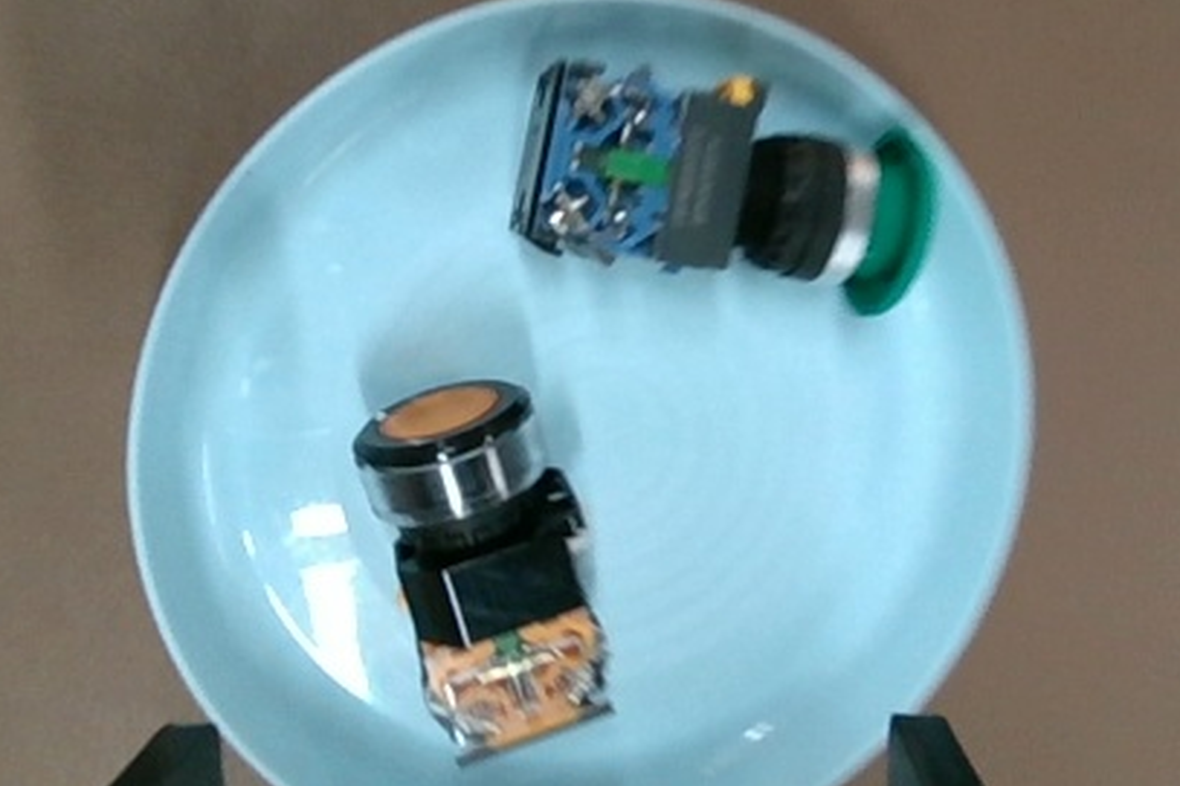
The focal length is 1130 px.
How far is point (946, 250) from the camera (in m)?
0.244
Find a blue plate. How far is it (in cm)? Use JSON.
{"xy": [792, 471], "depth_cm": 25.6}
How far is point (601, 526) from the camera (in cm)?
24.7
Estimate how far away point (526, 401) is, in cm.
21.8
